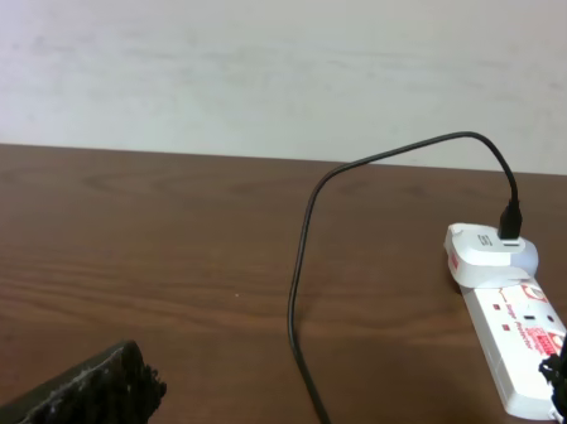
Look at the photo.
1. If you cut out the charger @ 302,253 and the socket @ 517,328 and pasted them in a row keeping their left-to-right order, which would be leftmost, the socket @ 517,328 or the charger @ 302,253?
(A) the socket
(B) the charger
B
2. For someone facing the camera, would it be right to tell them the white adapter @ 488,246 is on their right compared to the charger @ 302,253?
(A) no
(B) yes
A
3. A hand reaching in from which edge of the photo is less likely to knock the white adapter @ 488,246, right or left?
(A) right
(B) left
B
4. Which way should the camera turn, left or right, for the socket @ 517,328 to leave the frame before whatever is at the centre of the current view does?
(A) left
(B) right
A
